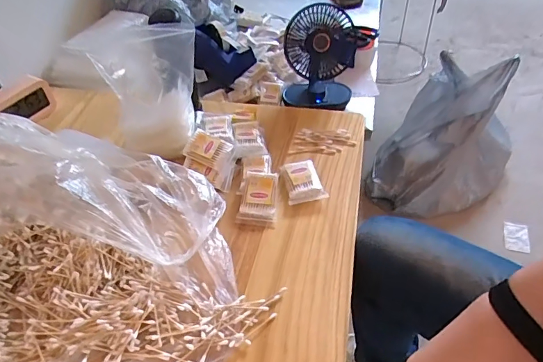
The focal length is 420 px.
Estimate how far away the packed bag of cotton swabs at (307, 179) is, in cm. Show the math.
Opposite edges: (298, 161), (308, 202)
Real span ≈ 7.2 cm
Span in the image = sqrt((308 - 298)^2 + (202 - 161)^2) = 42 px
Depth = focal length * real span / span in the image = 420 * 7.2 / 42 = 72.0 cm
